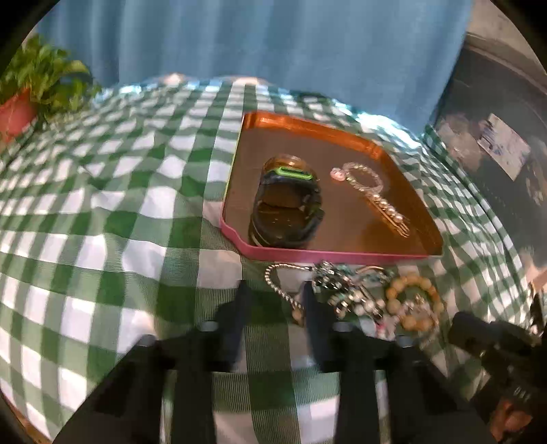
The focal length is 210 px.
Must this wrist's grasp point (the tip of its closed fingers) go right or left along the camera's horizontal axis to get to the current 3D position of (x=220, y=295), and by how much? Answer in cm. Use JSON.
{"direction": "left", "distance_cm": 3.5}

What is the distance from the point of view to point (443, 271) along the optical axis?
18.7cm

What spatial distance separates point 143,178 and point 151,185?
0.017 metres

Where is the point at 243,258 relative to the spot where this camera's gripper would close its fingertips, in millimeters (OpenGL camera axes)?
(-22, 15, -21)

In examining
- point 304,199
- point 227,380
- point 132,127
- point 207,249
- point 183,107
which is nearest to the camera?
point 227,380

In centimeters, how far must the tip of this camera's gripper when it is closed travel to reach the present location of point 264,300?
1.5

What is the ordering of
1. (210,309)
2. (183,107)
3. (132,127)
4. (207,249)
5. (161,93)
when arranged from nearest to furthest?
(210,309) < (207,249) < (132,127) < (183,107) < (161,93)

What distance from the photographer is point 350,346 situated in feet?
0.224

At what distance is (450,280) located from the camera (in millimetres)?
179

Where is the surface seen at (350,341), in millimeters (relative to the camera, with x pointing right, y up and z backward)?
(30, -44, -71)

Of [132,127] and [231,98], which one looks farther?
[231,98]

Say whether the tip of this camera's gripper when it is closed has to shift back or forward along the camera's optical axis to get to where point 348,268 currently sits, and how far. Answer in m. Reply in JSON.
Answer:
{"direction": "forward", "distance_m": 0.033}

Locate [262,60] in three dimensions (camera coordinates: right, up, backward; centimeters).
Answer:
(-2.9, 41.2, -38.9)

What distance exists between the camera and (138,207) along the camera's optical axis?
0.155m

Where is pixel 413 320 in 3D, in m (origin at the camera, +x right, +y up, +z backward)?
(0.118, -0.076, -0.138)

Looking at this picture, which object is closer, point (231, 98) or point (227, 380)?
point (227, 380)

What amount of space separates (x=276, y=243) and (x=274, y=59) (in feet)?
1.527

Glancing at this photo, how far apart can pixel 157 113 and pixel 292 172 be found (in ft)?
0.927

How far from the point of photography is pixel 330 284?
149 millimetres

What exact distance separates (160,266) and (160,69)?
1.760ft

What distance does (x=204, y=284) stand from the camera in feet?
0.437

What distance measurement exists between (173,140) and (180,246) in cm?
16.1

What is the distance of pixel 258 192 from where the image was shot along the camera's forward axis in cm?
16.8

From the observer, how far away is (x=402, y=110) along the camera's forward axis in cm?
43.4

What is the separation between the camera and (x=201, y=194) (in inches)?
7.14

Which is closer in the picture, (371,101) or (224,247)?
(224,247)

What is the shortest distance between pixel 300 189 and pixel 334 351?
128mm
